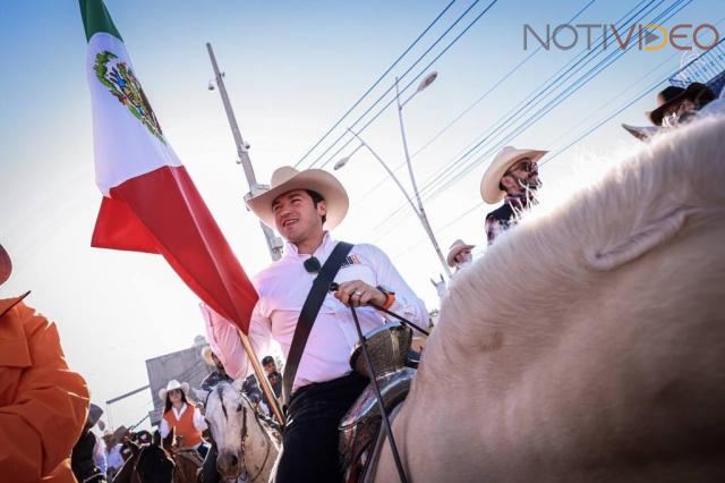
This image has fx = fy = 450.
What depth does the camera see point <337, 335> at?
1.40 metres
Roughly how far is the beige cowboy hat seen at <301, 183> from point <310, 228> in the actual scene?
0.24 metres
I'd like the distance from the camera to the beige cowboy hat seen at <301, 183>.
1.76 metres
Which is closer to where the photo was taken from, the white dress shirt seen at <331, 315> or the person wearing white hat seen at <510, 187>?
the white dress shirt
